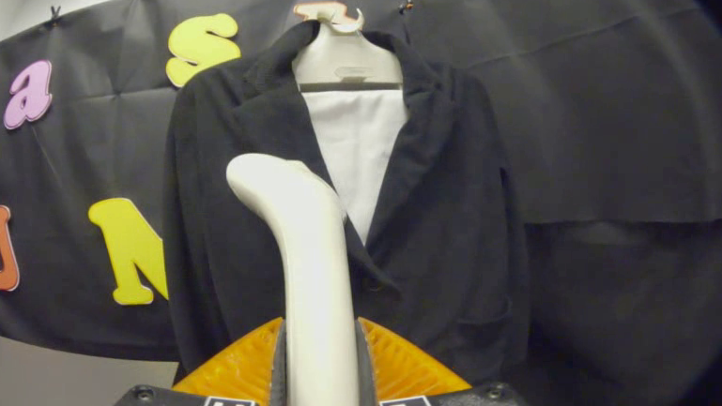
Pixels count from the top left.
**What's the camera depth reading for the black jacket at x=450, y=233?**
0.321 metres

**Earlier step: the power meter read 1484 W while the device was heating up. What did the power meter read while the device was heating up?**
The power meter read 1484 W.

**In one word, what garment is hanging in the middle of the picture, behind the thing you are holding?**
Jacket

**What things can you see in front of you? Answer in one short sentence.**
I can see a black jacket on a white hanger, a cream curved device in my gripper, colourful letters and a black cloth backdrop.

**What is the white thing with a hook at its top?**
A clothes hanger

